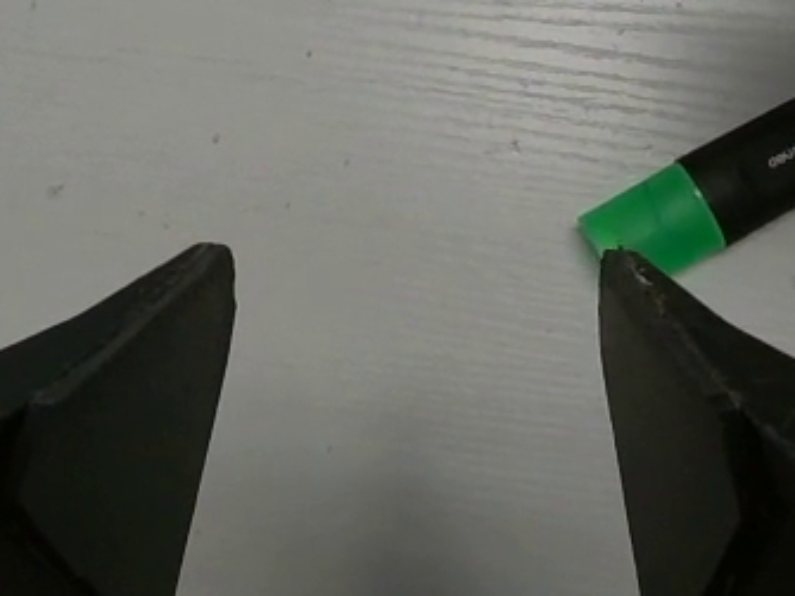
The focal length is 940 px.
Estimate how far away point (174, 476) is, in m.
0.121
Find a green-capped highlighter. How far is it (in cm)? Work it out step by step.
Location: (767, 174)
Opposite edges: (743, 126), (791, 211)
Size in the image = √((791 − 743)² + (211 − 126)²) = 98 px
Physical size ≈ 2.6 cm
Depth = focal length × physical size ÷ size in the image = 940 × 2.6 ÷ 98 = 24.9 cm
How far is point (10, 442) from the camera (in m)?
0.077
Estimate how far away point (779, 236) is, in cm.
26.2
